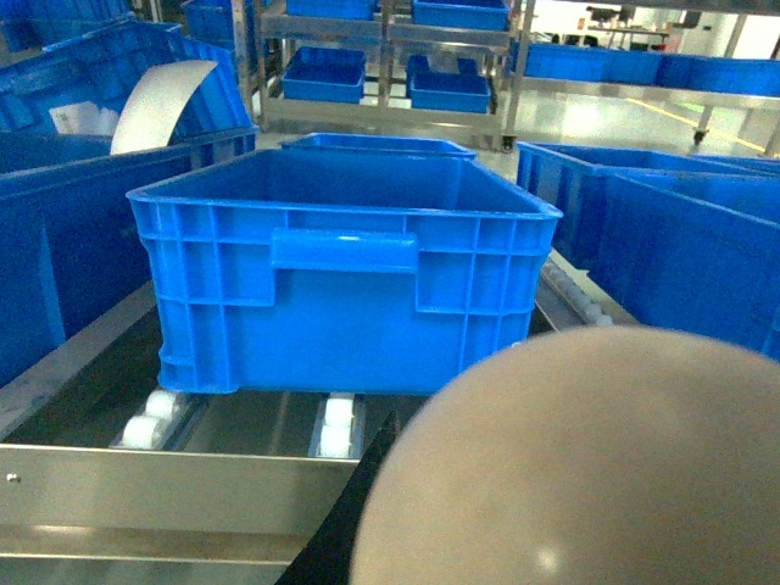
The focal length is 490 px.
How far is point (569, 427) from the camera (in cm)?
6.6
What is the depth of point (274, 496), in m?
0.330
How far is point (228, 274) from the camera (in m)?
0.365
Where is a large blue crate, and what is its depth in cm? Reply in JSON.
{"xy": [323, 271], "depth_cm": 35.8}
